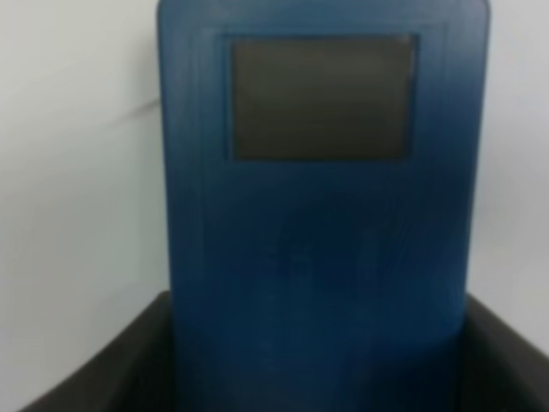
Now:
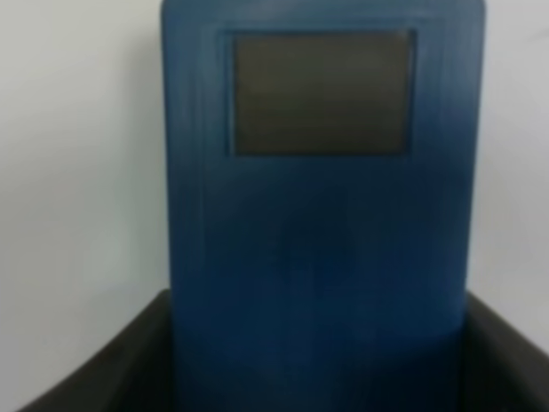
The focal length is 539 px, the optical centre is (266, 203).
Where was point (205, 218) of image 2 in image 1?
moved
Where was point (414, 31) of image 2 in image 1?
moved
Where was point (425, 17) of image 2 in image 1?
moved
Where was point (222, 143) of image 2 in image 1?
moved
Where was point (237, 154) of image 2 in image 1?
moved
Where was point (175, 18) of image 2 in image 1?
moved
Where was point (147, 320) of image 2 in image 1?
on the gripper
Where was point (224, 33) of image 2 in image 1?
moved
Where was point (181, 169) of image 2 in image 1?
moved
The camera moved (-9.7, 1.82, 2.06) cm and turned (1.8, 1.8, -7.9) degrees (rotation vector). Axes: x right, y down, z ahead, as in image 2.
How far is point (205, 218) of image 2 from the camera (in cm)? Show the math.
In image 1: it moved, so can't triangulate
Depth by eye ~ 9.4 cm
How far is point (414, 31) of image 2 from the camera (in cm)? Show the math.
In image 1: it moved, so can't triangulate
Depth by eye ~ 8.7 cm
